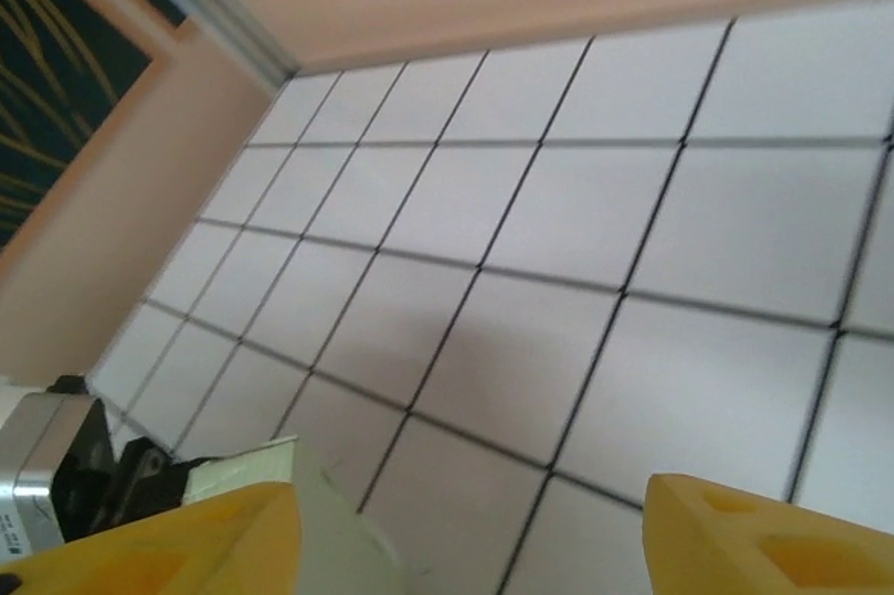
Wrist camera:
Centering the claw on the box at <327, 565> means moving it 0.049 m left and 0.113 m down.
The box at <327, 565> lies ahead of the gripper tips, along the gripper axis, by 0.081 m.
